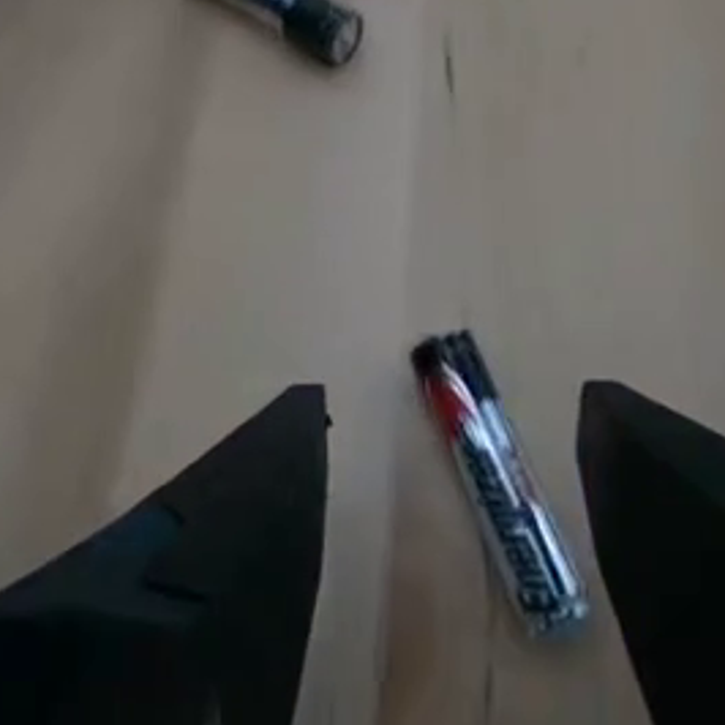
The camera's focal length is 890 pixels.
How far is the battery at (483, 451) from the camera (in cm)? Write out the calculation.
Actual size ≈ 4.4 cm
Edges: (433, 339), (563, 630)
Apparent size = √((563 − 433)² + (630 − 339)²) = 319 px
Depth = focal length × actual size ÷ apparent size = 890 × 4.4 ÷ 319 = 12.3 cm
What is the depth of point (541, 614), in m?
0.116
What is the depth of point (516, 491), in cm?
12.4
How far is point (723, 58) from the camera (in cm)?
16.2
